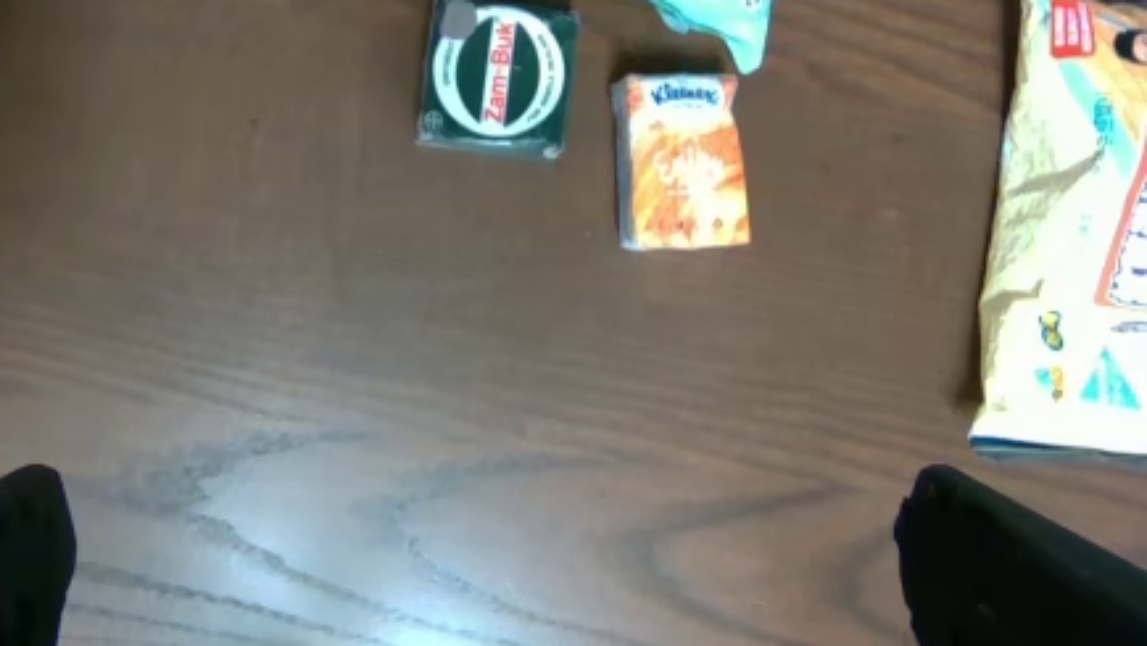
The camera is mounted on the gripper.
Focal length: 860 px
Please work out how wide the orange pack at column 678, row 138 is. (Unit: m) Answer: 0.051
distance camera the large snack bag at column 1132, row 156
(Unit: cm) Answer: 37.9
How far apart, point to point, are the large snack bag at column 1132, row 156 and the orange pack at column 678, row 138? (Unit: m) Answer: 0.210
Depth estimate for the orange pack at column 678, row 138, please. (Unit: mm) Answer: 357
